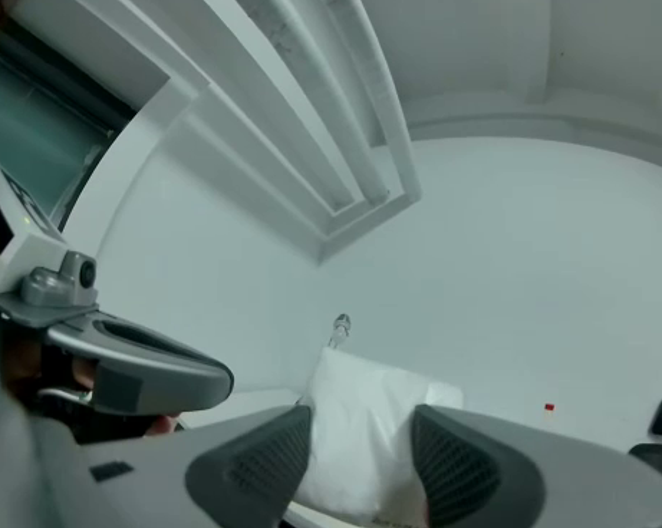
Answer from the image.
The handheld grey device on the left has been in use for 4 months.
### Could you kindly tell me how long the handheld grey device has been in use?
The handheld grey device has been in use for 4 months.

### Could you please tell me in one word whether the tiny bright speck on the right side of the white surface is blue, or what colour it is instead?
Red

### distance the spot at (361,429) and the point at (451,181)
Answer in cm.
126.0 cm.

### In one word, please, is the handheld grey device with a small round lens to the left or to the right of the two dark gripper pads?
Left

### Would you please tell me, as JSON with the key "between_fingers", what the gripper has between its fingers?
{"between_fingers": "a white, soft-looking item"}

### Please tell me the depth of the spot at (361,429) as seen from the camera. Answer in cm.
9.1 cm.

